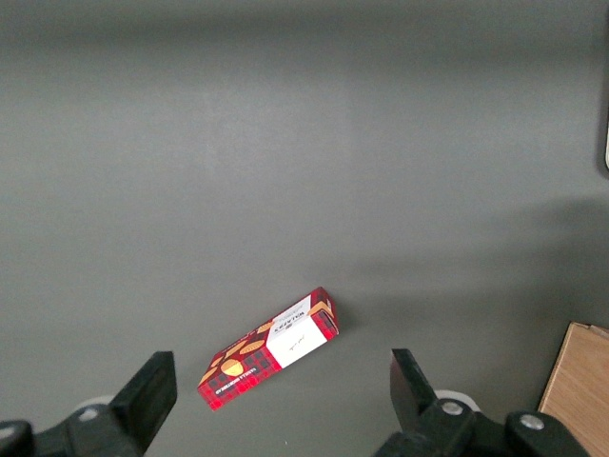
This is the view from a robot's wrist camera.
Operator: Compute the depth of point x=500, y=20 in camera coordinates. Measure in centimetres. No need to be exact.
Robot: Around 49 cm
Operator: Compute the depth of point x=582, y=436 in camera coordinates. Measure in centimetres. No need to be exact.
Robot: Around 53 cm
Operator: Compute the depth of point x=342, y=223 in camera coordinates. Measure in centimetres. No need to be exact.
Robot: Around 54 cm
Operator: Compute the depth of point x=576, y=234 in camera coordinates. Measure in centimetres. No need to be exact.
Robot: Around 54 cm
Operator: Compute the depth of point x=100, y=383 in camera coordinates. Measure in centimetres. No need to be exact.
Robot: Around 60 cm
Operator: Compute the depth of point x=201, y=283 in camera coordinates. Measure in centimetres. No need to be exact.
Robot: Around 56 cm
